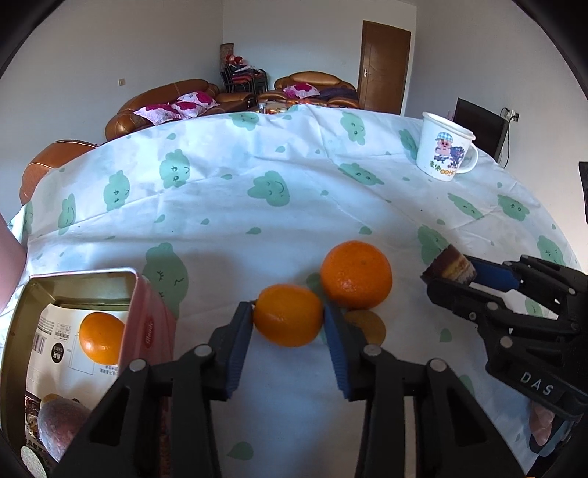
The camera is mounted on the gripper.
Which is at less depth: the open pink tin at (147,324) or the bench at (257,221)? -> open pink tin
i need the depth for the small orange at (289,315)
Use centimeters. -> 10.8
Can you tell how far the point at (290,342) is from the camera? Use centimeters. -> 11.0
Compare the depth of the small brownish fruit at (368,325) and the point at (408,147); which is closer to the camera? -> small brownish fruit at (368,325)
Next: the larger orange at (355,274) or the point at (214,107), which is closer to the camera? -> larger orange at (355,274)
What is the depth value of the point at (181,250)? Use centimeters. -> 17.3
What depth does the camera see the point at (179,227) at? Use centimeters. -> 19.6
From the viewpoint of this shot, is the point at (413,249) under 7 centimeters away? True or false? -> False.
